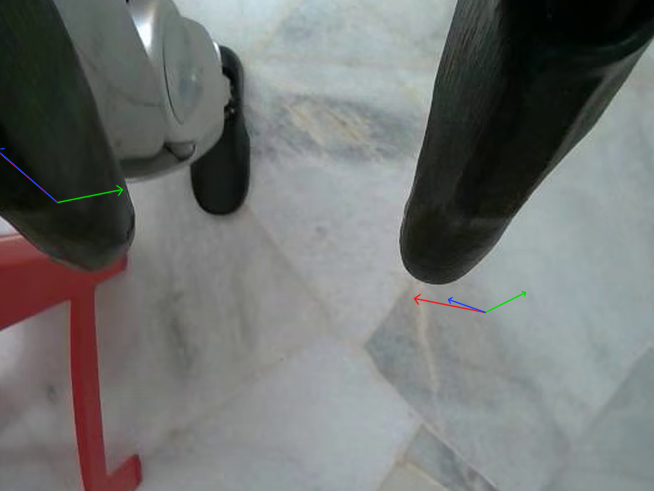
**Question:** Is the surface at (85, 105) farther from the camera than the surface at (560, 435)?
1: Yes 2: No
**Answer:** 2

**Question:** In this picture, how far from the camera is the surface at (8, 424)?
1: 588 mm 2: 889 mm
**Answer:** 1

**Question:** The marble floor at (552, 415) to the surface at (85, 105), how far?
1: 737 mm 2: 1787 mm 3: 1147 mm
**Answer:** 1

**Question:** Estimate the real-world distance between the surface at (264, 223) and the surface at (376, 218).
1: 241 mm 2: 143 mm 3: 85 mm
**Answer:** 2

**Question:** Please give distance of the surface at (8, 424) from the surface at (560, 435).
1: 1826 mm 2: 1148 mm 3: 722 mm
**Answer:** 3

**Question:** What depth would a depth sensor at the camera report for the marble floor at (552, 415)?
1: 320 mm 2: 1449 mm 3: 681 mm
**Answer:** 3

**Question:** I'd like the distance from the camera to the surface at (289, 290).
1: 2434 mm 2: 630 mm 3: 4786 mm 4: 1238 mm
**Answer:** 2

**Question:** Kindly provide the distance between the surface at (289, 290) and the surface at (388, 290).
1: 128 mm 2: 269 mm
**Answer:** 1

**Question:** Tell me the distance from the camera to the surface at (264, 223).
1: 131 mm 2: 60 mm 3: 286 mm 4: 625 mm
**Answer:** 4

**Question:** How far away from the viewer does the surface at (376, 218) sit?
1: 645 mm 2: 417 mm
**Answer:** 1

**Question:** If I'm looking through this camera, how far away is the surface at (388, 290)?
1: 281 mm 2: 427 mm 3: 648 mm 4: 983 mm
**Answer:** 3

